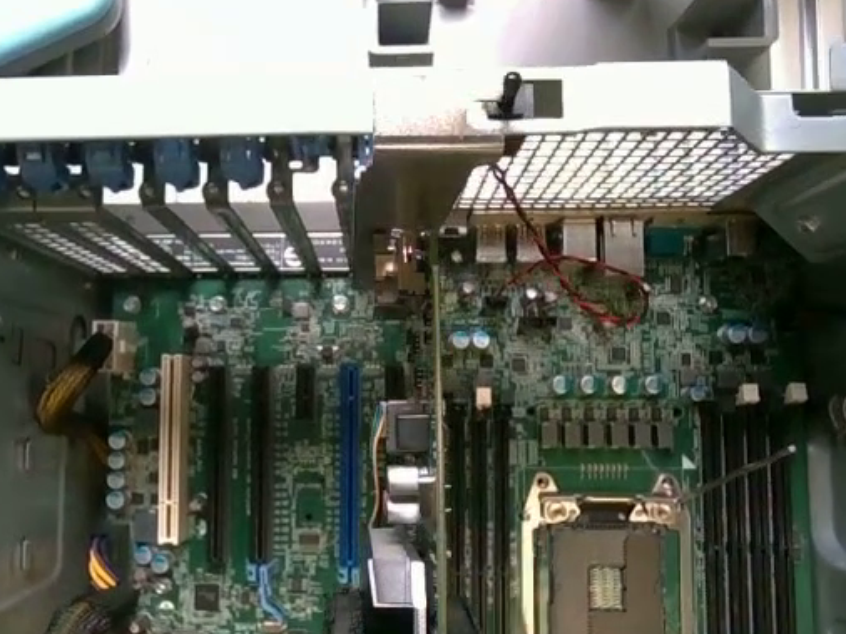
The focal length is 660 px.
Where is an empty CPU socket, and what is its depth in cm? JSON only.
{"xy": [612, 584], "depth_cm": 29.5}
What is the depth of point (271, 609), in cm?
29.0
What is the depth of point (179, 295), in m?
0.317
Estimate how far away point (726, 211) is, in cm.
27.3
